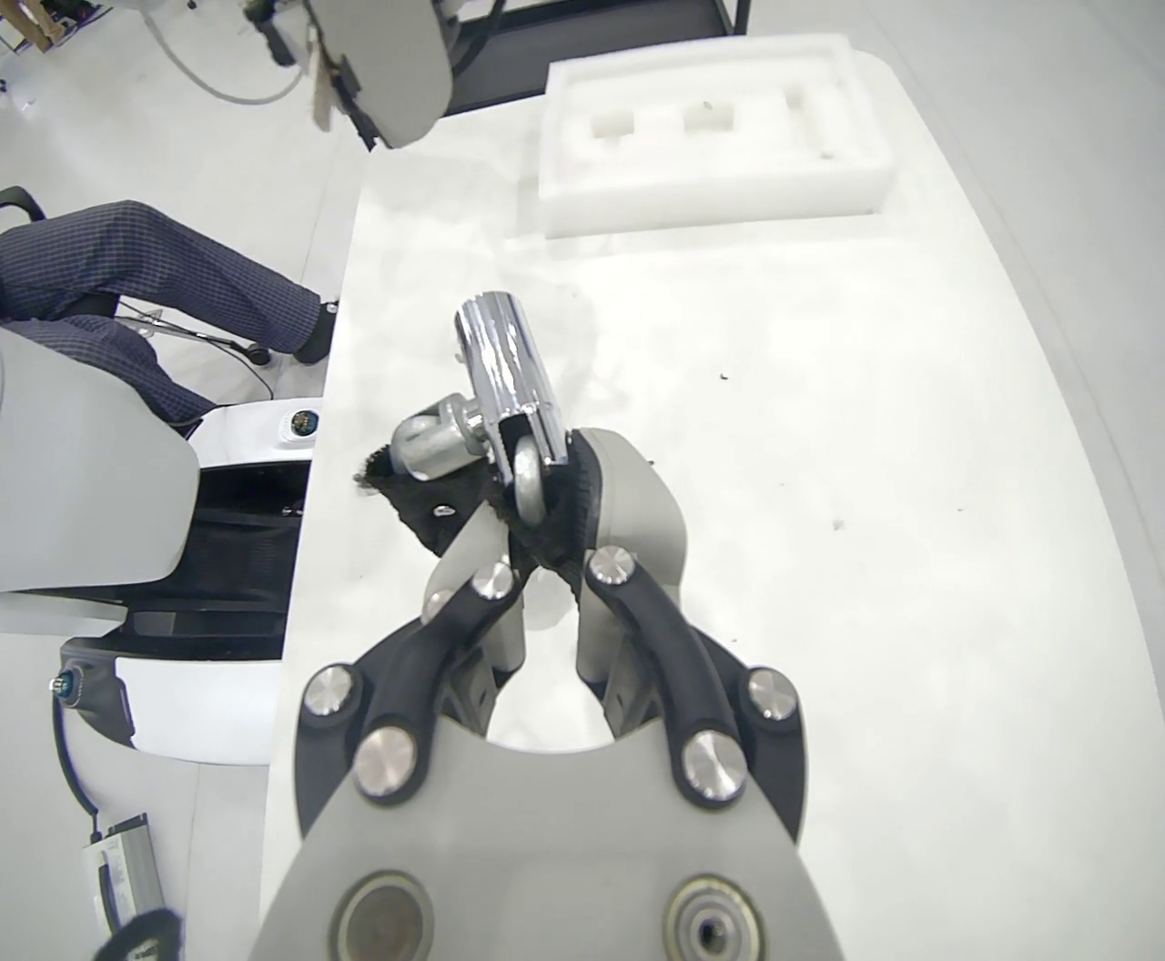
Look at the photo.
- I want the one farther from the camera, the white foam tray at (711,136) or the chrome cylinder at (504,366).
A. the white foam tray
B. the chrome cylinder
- A
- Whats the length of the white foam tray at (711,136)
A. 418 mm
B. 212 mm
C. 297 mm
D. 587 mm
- C
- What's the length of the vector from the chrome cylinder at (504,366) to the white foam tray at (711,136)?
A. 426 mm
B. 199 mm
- A
